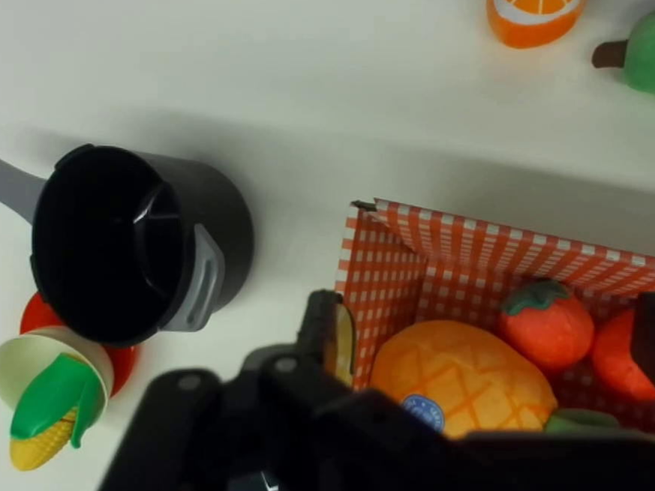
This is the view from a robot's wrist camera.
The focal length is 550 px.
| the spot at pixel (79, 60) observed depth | 427 mm. |
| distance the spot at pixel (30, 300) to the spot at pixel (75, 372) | 80 mm. |
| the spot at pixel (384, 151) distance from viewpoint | 362 mm. |
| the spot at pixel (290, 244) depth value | 385 mm. |
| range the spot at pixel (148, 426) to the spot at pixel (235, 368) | 310 mm. |
